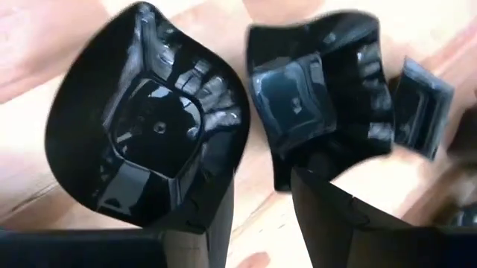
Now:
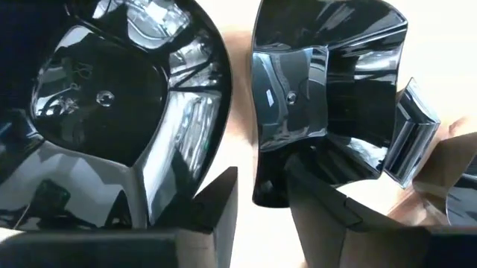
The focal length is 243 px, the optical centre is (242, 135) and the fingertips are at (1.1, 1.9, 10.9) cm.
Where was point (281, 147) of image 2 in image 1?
[293, 146]
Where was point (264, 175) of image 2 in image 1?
[280, 167]
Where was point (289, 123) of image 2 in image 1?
[298, 124]
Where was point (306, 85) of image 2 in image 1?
[306, 89]
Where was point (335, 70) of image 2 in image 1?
[330, 70]
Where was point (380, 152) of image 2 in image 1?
[387, 132]
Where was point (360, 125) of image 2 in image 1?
[364, 112]
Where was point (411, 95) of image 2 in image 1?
[410, 73]
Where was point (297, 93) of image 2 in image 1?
[300, 97]
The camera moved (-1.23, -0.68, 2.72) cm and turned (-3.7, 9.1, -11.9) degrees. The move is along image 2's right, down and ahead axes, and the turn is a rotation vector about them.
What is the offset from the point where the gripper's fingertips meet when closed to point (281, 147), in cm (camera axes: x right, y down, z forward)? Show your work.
Same point in image 1: (293, 146)
Lens distortion: small
Corrected for the turn = (293, 146) rotated by (3.7, -9.1, 11.9) degrees = (252, 136)
Parallax in x = 252 - 281 = -29 px
Pixels from centre = 252 - 242 = 10 px
Depth = (focal length * move right - pixels from centre * move ahead) / parallax = (243 * (-1.23) - 10 * 2.72) / (-29) = (-298.89 - 27.2) / (-29) = -326.09 / (-29) = 11.2 cm
Right of the camera = (x - centre x) * depth / focal length = (281 - 242) * 11.2 / 243 = 1.8 cm
Down from the camera = (y - centre y) * depth / focal length = (147 - 135) * 11.2 / 243 = 0.6 cm
Offset = (right, down, depth) - fingertips = (1.8, 0.6, 11.2) - (1.1, 1.9, 10.9) = (0.7, -1.3, 0.3) cm
Is that point where the fingertips would close? maybe
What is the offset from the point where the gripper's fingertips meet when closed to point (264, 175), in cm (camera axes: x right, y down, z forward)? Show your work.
Same point in image 1: (280, 167)
Lens distortion: small
Corrected for the turn = (280, 167) rotated by (3.7, -9.1, 11.9) degrees = (236, 154)
Parallax in x = 236 - 264 = -28 px
Pixels from centre = 236 - 242 = -6 px
Depth = (focal length * move right - pixels from centre * move ahead) / parallax = (243 * (-1.23) - (-6) * 2.72) / (-28) = (-298.89 - (-16.32)) / (-28) = -282.57 / (-28) = 10.1 cm
Right of the camera = (x - centre x) * depth / focal length = (264 - 242) * 10.1 / 243 = 0.9 cm
Down from the camera = (y - centre y) * depth / focal length = (175 - 135) * 10.1 / 243 = 1.7 cm
Offset = (right, down, depth) - fingertips = (0.9, 1.7, 10.1) - (1.1, 1.9, 10.9) = (-0.2, -0.2, -0.8) cm
Is that point where the fingertips would close? yes
